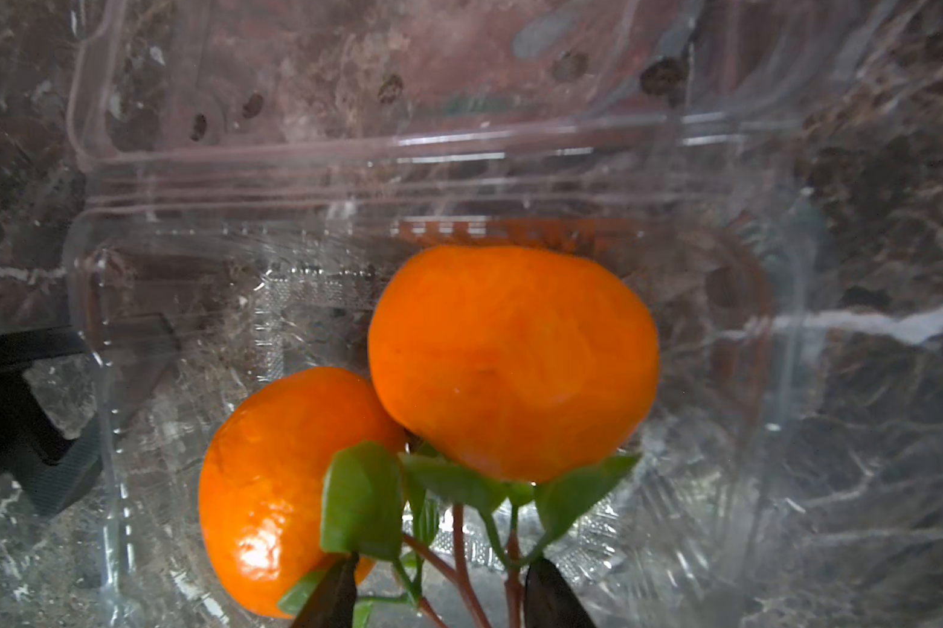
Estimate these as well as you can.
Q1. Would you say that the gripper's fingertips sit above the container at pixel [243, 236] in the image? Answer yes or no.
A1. No.

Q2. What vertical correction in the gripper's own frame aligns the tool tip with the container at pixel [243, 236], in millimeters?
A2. Move the gripper 52 millimeters up.

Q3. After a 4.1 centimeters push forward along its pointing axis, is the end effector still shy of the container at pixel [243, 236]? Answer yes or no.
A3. Yes.

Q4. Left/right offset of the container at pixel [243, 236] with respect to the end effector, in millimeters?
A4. 79 millimeters left, more or less.

